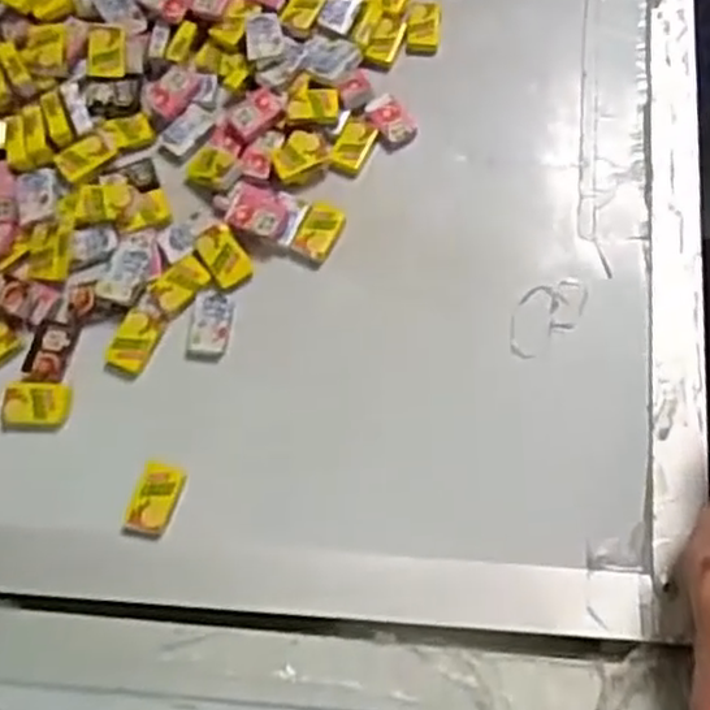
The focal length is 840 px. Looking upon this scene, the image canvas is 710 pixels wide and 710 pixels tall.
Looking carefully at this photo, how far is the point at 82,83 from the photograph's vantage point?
42.0cm

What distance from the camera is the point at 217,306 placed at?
0.40m

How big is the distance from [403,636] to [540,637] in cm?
5.5

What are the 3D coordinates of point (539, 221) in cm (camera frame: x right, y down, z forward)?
(9.1, -6.5, 40.3)

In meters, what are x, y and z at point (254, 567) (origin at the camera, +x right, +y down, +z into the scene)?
(-0.038, 0.083, 0.386)

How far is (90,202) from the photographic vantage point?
0.41m

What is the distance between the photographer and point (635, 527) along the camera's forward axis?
14.59 inches

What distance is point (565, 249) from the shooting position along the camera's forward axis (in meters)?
0.40

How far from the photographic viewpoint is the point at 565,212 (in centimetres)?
40.1

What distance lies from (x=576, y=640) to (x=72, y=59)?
35.5 centimetres

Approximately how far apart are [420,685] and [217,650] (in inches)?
3.24

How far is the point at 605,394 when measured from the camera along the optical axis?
0.38 metres

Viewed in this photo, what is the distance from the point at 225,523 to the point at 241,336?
78 mm

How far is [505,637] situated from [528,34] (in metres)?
0.29

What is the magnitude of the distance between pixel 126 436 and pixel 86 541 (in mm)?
43

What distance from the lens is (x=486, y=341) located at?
39.0 centimetres

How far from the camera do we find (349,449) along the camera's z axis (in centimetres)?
39.1

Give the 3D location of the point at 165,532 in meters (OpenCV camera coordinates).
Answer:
(-0.075, 0.068, 0.389)
